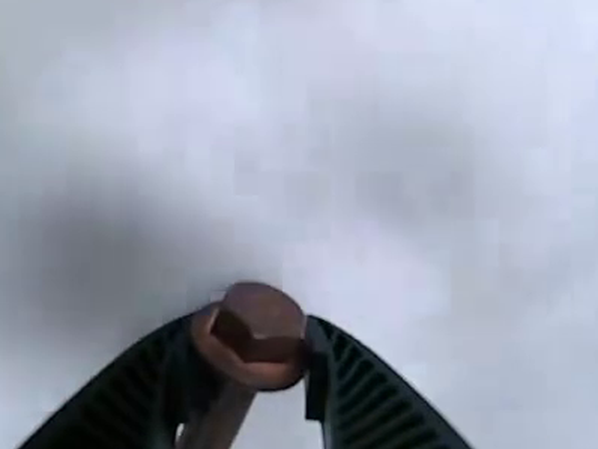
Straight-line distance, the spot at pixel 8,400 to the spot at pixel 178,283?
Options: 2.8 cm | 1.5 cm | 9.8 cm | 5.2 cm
5.2 cm
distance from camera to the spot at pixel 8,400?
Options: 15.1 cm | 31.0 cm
15.1 cm
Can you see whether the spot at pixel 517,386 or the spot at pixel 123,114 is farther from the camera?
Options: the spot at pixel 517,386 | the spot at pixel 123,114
the spot at pixel 517,386
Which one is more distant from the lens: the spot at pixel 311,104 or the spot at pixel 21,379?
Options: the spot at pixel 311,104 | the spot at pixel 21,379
the spot at pixel 21,379
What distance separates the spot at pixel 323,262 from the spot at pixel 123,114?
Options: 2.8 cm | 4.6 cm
4.6 cm
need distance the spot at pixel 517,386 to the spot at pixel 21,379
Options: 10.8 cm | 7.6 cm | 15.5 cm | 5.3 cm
10.8 cm
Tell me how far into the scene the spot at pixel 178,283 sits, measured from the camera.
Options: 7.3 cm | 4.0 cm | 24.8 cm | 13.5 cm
13.5 cm
